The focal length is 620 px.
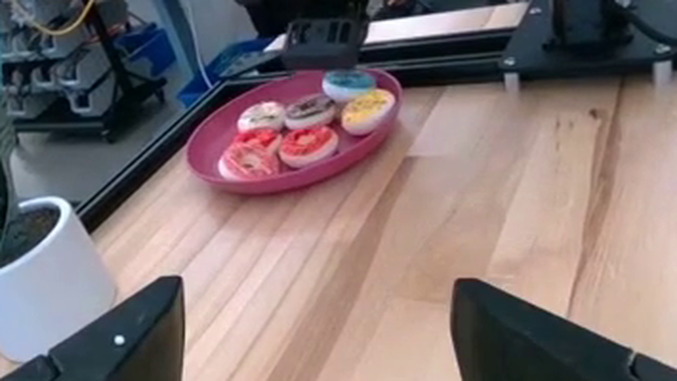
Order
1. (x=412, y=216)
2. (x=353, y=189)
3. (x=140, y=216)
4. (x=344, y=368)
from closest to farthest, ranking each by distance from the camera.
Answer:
(x=344, y=368), (x=412, y=216), (x=353, y=189), (x=140, y=216)

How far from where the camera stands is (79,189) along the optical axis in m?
2.822

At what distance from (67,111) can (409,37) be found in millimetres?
3161

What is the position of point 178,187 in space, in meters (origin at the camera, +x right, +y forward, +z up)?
(-0.148, 0.555, 0.003)

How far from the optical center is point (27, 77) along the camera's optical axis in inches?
129.36

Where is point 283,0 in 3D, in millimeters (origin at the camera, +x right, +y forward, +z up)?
(-42, 455, 139)

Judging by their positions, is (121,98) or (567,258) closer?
(567,258)

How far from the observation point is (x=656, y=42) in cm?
49.6

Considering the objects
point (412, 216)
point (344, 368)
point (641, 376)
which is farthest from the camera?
point (412, 216)

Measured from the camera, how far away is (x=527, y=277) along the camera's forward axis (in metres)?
0.356

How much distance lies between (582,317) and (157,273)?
288mm

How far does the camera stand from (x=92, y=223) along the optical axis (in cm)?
53.1

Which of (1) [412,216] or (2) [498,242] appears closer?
(2) [498,242]

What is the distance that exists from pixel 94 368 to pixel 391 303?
0.304 meters

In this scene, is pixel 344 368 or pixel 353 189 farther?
pixel 353 189

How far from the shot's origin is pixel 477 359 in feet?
0.322

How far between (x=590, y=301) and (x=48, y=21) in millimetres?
3106

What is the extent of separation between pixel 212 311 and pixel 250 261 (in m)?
0.050

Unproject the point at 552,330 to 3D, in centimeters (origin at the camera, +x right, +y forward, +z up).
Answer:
(2.8, 8.5, -1.9)

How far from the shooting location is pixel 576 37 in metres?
0.518

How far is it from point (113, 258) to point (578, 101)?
0.385 meters

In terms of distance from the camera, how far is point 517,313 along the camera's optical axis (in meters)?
0.091

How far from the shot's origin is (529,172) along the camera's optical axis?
0.437m
